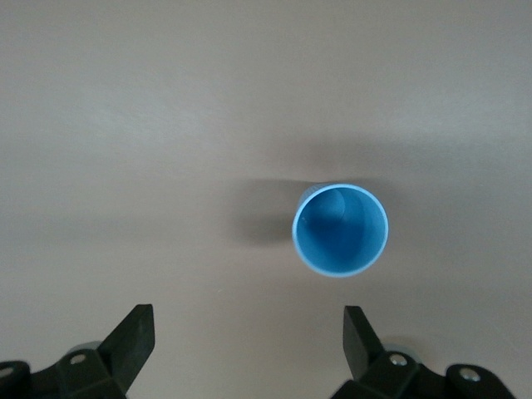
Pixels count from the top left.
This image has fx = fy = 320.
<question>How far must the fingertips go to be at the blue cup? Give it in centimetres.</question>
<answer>24.1</answer>
